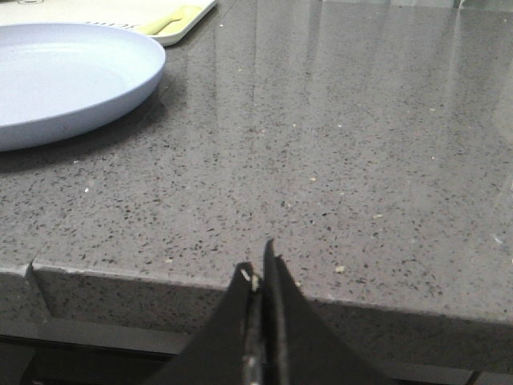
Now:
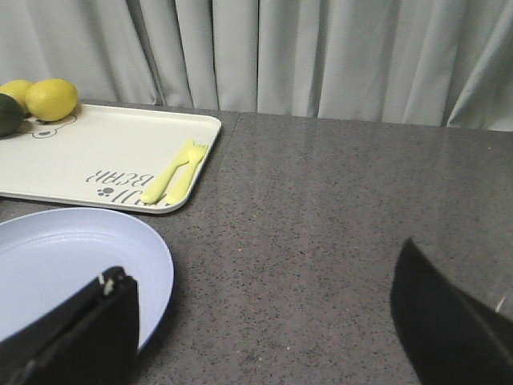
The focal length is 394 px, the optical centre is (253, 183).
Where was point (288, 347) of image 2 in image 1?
[294, 125]
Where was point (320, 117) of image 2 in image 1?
[324, 1]
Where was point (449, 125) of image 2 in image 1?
[461, 7]
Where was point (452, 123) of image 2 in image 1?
[464, 6]
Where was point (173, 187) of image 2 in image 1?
[167, 30]
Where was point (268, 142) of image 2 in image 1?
[269, 12]
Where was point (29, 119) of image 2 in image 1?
out of view
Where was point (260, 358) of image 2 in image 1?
[263, 131]
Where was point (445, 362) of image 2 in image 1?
on the gripper
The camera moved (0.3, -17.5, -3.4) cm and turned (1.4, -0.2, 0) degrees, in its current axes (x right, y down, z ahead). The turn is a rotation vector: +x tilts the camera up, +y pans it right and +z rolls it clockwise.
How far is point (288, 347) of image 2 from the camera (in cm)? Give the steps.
In image 1: (294, 125)
Lens distortion: small
Corrected for the turn = (294, 125) rotated by (-1.4, 0.2, 0) degrees = (295, 135)
Parallax in y = 135 - 347 = -212 px
Pixels from centre = 135 - 183 = -48 px
Depth = (focal length × move down - pixels from centre × move ahead) / parallax = (394 × (-17.5) - (-48) × (-3.4)) / (-212) = (-6895 - 163.2) / (-212) = -7058.2 / (-212) = 33.3 cm
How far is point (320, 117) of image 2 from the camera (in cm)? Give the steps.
In image 1: (324, 1)
Lens distortion: small
Corrected for the turn = (324, 1) rotated by (-1.4, 0.2, 0) degrees = (325, 12)
Parallax in y = 12 - 117 = -105 px
Pixels from centre = 12 - 183 = -171 px
Depth = (focal length × move down - pixels from centre × move ahead) / parallax = (394 × (-17.5) - (-171) × (-3.4)) / (-105) = (-6895 - 581.4) / (-105) = -7476.4 / (-105) = 71.2 cm
